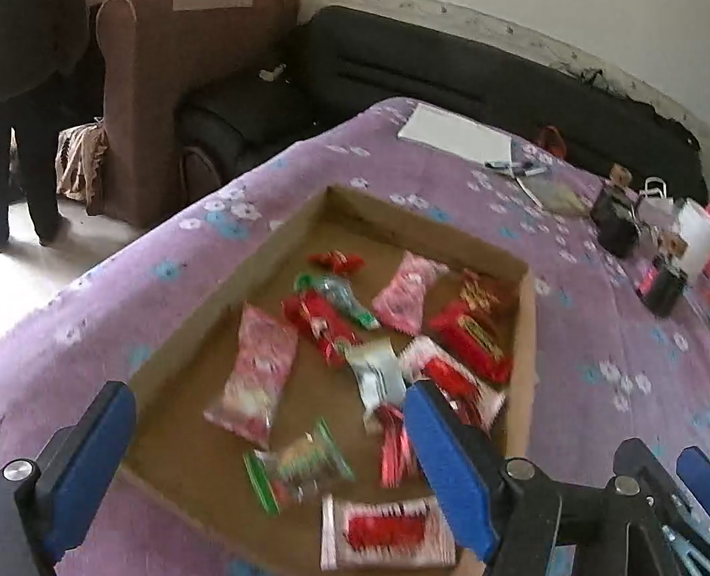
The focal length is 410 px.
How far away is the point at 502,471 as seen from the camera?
0.258 feet

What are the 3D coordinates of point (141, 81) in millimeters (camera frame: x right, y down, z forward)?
(-641, -657, 1047)

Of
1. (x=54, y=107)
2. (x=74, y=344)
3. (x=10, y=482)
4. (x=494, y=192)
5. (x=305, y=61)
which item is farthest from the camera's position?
(x=305, y=61)

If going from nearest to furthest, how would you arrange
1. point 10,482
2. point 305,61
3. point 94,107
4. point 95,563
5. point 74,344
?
point 10,482 < point 95,563 < point 74,344 < point 94,107 < point 305,61

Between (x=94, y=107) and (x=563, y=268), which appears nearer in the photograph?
(x=563, y=268)

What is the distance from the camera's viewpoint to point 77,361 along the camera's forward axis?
210mm

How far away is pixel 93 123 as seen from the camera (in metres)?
1.278

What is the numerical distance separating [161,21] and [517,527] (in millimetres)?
1385

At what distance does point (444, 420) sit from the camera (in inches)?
3.88

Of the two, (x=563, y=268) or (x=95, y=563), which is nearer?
(x=95, y=563)

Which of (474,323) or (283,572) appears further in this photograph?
(474,323)

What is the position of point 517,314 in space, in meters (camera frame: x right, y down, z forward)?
(0.136, 0.022, 0.324)

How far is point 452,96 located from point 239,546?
161.4 cm

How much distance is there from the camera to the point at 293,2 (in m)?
1.545

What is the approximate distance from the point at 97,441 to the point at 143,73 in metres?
1.328

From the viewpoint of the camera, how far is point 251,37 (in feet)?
4.480

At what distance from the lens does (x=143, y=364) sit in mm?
193

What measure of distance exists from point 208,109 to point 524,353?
128.4 centimetres

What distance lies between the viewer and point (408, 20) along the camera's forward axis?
5.012ft

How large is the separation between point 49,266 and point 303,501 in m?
1.491

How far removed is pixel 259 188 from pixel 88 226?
1398mm

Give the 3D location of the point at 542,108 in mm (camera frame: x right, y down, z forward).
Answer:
(752, -663, 1362)

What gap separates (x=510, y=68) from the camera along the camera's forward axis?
4.475 ft
